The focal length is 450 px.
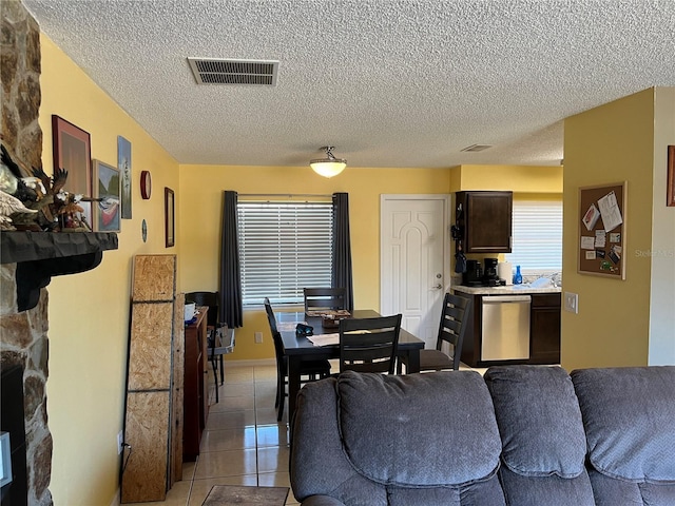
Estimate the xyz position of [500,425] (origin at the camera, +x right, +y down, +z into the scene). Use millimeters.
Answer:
(594, 628, 1634)

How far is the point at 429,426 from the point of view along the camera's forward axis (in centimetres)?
156

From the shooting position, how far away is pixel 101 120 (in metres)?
2.41

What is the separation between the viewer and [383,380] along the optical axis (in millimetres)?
1717

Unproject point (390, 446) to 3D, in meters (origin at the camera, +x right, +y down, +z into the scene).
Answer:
(0.18, 0.66, 1.53)

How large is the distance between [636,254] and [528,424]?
1538mm

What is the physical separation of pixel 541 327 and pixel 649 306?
105 inches

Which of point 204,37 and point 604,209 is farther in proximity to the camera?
point 604,209

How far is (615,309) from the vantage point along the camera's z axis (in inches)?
108

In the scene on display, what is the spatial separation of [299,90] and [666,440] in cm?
227

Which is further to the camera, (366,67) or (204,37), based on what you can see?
(366,67)

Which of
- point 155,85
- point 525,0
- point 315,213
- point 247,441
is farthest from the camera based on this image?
point 315,213

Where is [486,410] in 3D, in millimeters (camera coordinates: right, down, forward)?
(544, 575, 1635)

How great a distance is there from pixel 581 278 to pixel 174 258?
273 cm

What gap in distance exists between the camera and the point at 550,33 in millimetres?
1782

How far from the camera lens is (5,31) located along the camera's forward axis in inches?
56.4

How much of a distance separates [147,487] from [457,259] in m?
4.02

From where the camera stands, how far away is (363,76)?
226cm

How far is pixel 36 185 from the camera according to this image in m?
1.25

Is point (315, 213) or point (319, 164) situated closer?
point (319, 164)

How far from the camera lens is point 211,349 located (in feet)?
13.1

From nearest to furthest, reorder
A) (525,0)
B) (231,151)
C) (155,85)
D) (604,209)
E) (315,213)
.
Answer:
1. (525,0)
2. (155,85)
3. (604,209)
4. (231,151)
5. (315,213)

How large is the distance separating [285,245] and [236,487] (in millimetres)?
3798
